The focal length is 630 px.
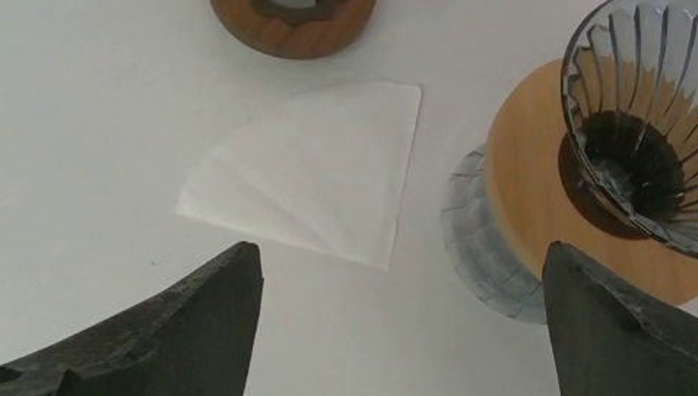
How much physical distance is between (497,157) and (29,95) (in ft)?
0.831

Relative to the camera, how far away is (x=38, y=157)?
0.343 metres

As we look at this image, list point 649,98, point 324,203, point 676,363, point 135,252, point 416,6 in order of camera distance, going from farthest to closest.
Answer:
point 416,6 > point 324,203 > point 135,252 > point 649,98 > point 676,363

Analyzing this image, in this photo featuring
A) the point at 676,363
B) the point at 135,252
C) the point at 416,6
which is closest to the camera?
the point at 676,363

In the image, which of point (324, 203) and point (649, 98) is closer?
point (649, 98)

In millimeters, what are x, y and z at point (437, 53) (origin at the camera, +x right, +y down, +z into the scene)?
(57, -93, 399)

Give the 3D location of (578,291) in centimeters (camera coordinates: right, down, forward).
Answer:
(4.3, 1.8, 11.5)

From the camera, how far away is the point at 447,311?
344 millimetres

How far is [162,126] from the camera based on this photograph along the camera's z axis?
0.358 meters

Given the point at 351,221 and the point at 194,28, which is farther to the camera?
the point at 194,28

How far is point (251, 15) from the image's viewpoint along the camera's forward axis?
35.8 cm

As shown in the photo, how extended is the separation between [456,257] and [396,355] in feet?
0.199

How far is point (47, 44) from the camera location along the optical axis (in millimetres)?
364

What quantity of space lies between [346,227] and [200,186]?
8.2 centimetres

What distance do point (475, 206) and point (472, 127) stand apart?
0.254 feet

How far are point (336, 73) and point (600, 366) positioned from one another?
0.304 meters

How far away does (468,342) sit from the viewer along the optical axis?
1.116 ft

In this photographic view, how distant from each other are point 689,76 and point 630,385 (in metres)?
0.207

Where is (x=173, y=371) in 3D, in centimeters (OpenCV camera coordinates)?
(-2.5, 2.5, 9.5)

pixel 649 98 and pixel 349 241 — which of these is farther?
pixel 349 241

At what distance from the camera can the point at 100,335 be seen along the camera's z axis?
93mm

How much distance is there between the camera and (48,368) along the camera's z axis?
8.0 centimetres

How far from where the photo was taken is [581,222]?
254 mm
